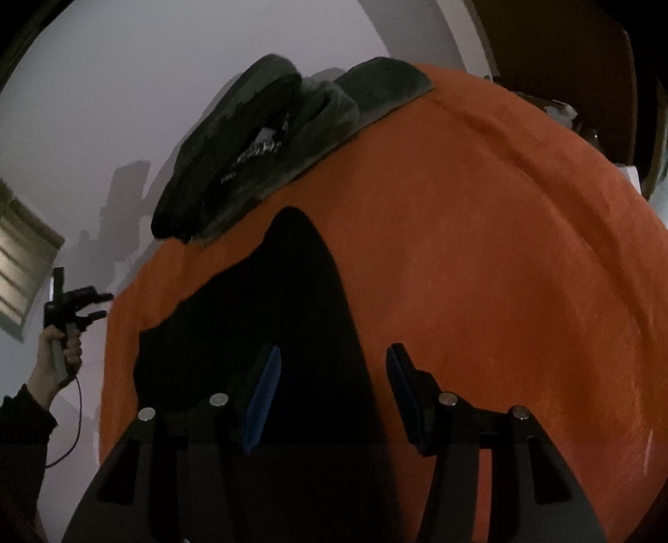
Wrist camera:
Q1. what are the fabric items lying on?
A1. a smooth orange cover

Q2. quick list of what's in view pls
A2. orange sheet, dark cloth, crumpled grey-green fabric, two grippers, a hand

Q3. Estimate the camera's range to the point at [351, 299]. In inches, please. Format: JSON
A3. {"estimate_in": 8.9}

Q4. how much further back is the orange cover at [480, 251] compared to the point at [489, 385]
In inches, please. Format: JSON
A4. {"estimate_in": 1.8}

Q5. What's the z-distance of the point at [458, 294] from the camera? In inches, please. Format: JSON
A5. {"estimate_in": 7.1}

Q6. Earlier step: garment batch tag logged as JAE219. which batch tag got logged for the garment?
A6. The garment batch tag was logged as JAE219.

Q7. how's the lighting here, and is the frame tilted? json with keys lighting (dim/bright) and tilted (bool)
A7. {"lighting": "dim", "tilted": true}

